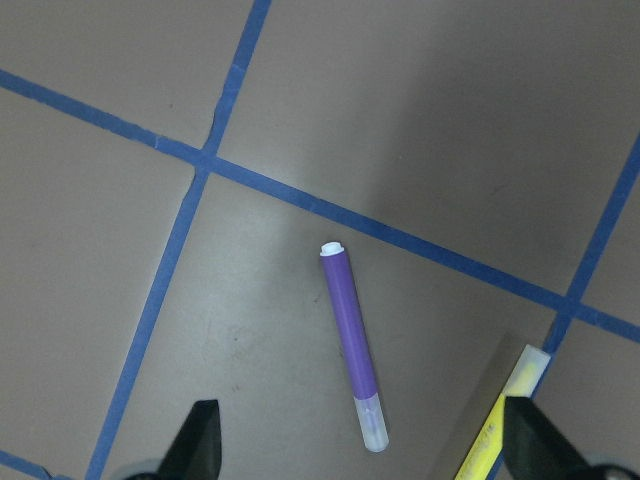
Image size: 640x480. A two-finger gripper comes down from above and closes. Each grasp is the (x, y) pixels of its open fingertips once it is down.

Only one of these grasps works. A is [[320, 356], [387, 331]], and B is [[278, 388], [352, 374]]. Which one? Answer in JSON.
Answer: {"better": "A", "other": "finger_hits_object"}

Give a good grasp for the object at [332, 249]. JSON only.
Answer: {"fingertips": [[325, 355], [385, 342]]}

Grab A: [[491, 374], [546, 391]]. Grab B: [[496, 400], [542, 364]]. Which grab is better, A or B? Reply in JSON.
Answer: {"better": "A", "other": "finger_hits_object"}

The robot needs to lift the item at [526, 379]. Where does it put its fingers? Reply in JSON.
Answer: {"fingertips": [[494, 362], [549, 388]]}

